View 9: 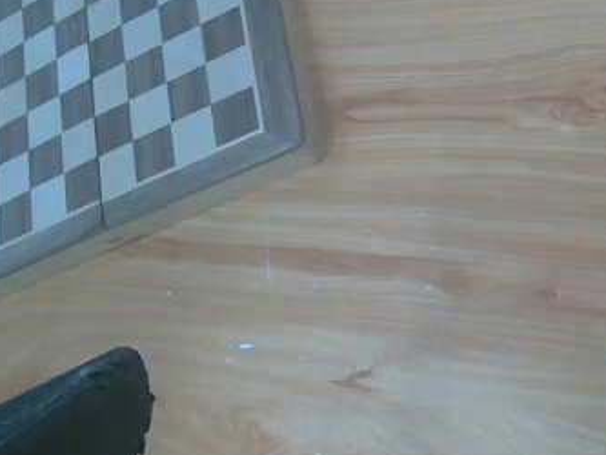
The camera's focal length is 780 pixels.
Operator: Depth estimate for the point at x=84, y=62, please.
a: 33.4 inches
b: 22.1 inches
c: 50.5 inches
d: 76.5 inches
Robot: b
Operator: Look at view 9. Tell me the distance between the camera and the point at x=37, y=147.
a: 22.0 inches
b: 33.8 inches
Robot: a
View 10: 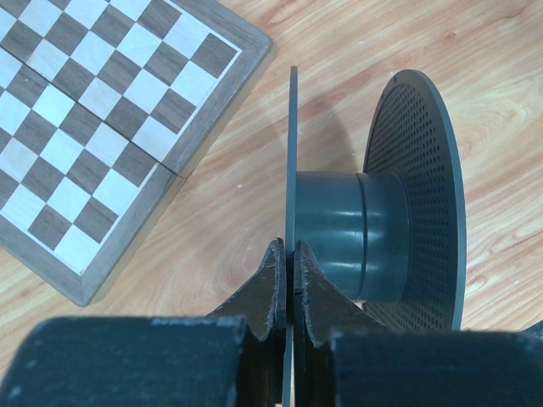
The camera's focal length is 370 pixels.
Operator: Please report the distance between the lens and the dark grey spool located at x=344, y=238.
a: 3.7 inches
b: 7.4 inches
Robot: b
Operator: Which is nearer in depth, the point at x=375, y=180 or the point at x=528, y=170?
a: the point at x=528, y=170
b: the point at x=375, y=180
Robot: b
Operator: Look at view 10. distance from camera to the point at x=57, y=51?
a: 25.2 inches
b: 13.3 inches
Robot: b
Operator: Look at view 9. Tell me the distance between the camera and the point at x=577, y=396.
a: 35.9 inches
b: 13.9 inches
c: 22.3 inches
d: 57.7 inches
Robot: b
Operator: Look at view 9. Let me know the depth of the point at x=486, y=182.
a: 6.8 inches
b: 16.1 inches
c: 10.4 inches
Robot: b
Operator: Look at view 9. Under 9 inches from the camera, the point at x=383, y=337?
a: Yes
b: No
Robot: b
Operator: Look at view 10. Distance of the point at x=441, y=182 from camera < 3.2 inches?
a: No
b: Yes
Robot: a
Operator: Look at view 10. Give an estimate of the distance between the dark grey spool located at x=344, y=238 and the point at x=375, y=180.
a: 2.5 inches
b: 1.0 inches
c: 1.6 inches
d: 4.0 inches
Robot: c
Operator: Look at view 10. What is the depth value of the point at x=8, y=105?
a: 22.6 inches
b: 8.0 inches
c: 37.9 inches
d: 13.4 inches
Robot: d
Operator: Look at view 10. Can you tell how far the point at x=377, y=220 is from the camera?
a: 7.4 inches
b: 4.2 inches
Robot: a
